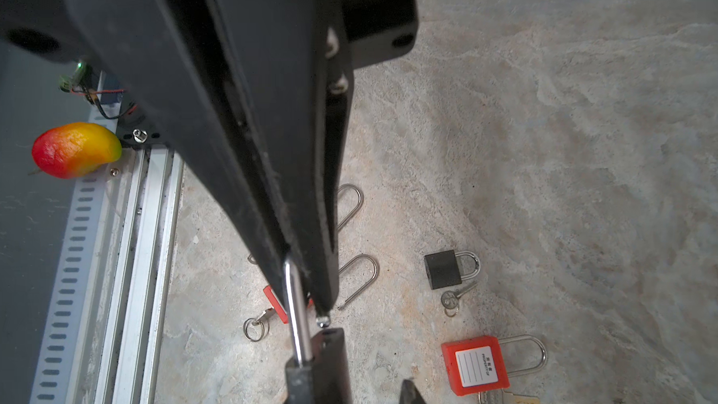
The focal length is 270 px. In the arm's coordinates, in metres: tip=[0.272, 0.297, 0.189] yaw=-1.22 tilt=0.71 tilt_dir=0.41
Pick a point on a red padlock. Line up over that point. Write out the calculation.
Red padlock: pixel (474, 362)
Going straight down, the gripper lands at: (344, 397)
Gap right in the picture ≈ 0.104 m
Gap up in the picture ≈ -0.012 m (measured in the arm's xy plane; from this camera angle, the point appears above the landing spot)
Picture right, in the arm's axes = (cos(yaw), sin(yaw)) = (cos(-1.22), sin(-1.22)) = (0.344, -0.939)
Picture up, in the arm's axes = (-sin(yaw), cos(yaw)) = (0.939, 0.344)
Move = gap right × picture right + gap up × picture up = 0.104 × (0.344, -0.939) + (-0.012) × (0.939, 0.344) = (0.025, -0.102) m
Target = tip + move = (0.272, 0.297) + (0.025, -0.102) = (0.297, 0.195) m
Distance to move = √(0.025² + (-0.102)²) = 0.105 m
Lined up before the move (within 0.02 m)? 0.105 ≥ 0.02, so no
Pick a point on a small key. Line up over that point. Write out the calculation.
Small key: pixel (493, 399)
Going straight down, the gripper lands at: (344, 397)
Gap right in the picture ≈ 0.126 m
Gap up in the picture ≈ -0.043 m
Picture right, in the arm's axes = (cos(yaw), sin(yaw)) = (cos(-1.22), sin(-1.22)) = (0.344, -0.939)
Picture up, in the arm's axes = (-sin(yaw), cos(yaw)) = (0.939, 0.344)
Move = gap right × picture right + gap up × picture up = 0.126 × (0.344, -0.939) + (-0.043) × (0.939, 0.344) = (0.003, -0.133) m
Target = tip + move = (0.272, 0.297) + (0.003, -0.133) = (0.275, 0.164) m
Distance to move = √(0.003² + (-0.133)²) = 0.133 m
Lined up before the move (within 0.02 m)? 0.133 ≥ 0.02, so no
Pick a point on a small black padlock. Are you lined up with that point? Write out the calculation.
Small black padlock: pixel (442, 269)
Going straight down, the gripper lands at: (344, 397)
Gap right in the picture ≈ 0.086 m
Gap up in the picture ≈ 0.066 m
Picture right, in the arm's axes = (cos(yaw), sin(yaw)) = (cos(-1.22), sin(-1.22)) = (0.344, -0.939)
Picture up, in the arm's axes = (-sin(yaw), cos(yaw)) = (0.939, 0.344)
Move = gap right × picture right + gap up × picture up = 0.086 × (0.344, -0.939) + 0.066 × (0.939, 0.344) = (0.092, -0.058) m
Target = tip + move = (0.272, 0.297) + (0.092, -0.058) = (0.364, 0.239) m
Distance to move = √(0.092² + (-0.058)²) = 0.109 m
Lined up (within 0.02 m)? 0.109 ≥ 0.02, so no
